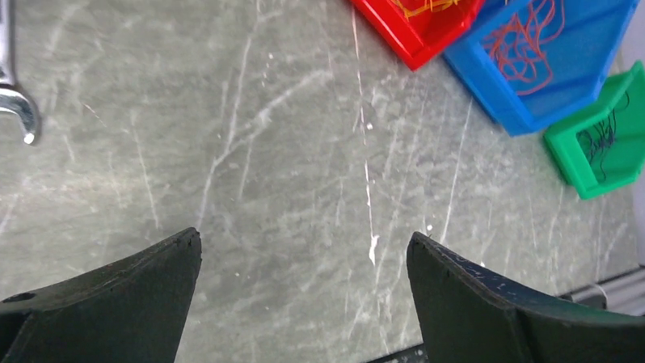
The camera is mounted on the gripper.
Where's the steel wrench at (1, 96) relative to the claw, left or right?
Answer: Left.
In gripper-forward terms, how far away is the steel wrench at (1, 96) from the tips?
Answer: Around 12.4 centimetres.
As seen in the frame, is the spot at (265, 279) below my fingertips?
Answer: Yes.
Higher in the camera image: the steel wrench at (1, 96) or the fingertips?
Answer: The steel wrench at (1, 96).
